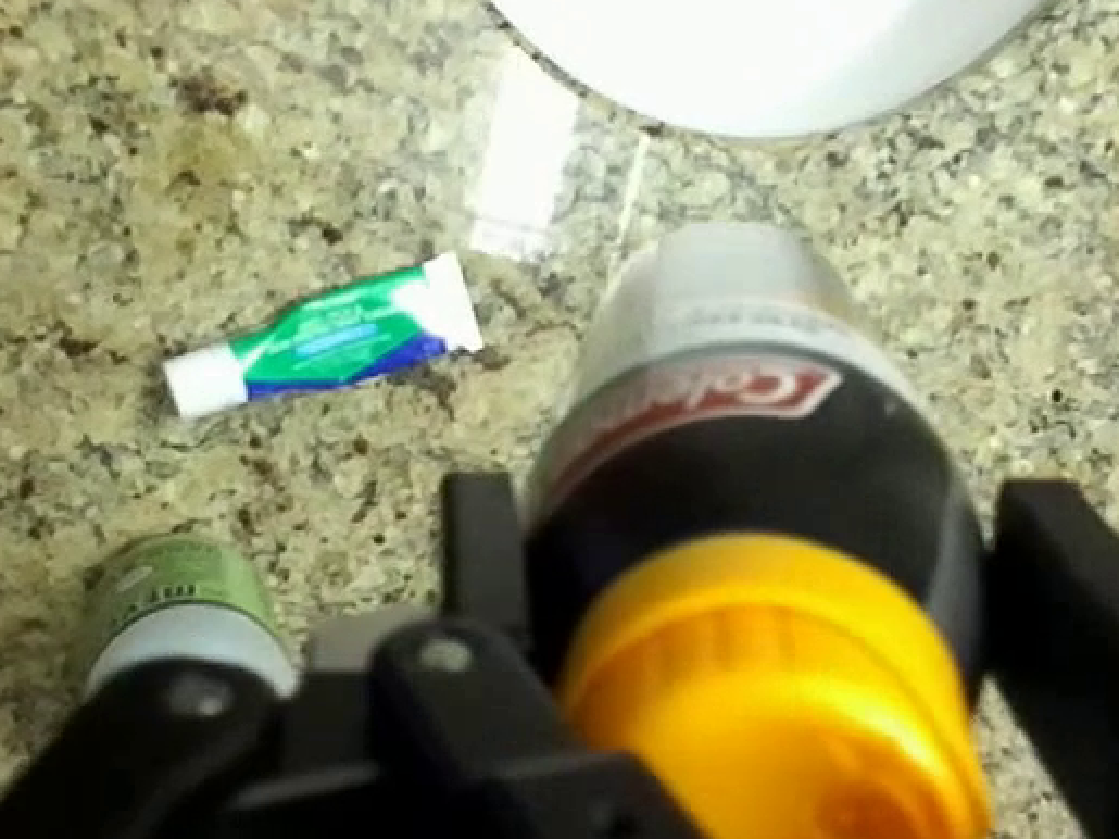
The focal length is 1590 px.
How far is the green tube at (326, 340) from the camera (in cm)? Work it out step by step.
True size ~ 11.6 cm
Endpoints: (166, 384), (470, 301)
Apparent size = sqrt((470 - 166)**2 + (384 - 301)**2) = 315 px
Distance from the camera = focal length * true size / apparent size = 1590 * 11.6 / 315 = 58.6 cm
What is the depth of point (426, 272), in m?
0.592
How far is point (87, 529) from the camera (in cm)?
59.3
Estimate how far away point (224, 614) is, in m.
0.499
